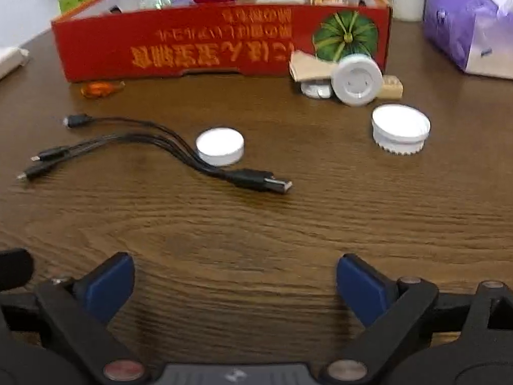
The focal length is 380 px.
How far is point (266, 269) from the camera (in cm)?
17.7
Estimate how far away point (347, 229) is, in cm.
19.4
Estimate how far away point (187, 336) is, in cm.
15.1
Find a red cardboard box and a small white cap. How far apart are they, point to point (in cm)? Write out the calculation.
Red cardboard box: at (103, 41), depth ≈ 34.1 cm
Small white cap: at (220, 147), depth ≈ 24.2 cm
Difference in the image plane ≈ 16.3 cm
Depth difference = 34.1 − 24.2 = 9.9 cm
Straight-line distance = √(difference in the image plane² + depth difference²) = √(16.3² + 9.9²) = 19.1 cm
